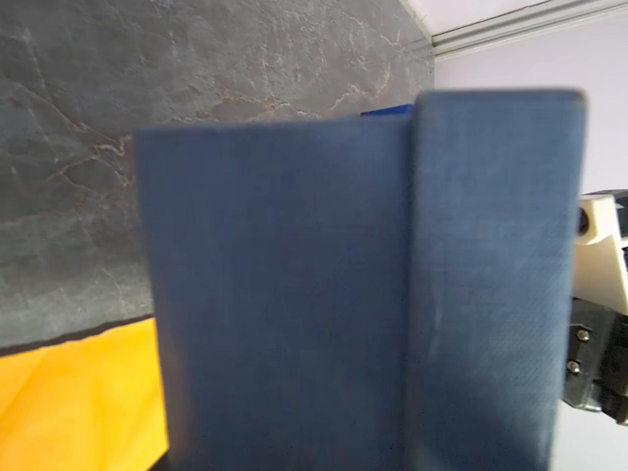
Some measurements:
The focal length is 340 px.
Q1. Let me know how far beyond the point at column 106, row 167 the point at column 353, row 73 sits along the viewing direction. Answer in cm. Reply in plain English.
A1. Just about 20.4 centimetres.

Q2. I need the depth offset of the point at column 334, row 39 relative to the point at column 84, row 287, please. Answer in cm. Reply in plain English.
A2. Depth difference is 18.0 centimetres.

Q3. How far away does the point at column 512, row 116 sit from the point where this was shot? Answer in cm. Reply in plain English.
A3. I'd estimate 5.0 centimetres.

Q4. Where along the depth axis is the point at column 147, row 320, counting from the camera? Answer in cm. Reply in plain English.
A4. About 19.9 centimetres.

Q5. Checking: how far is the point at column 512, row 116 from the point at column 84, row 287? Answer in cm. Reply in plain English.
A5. Estimated: 19.6 centimetres.

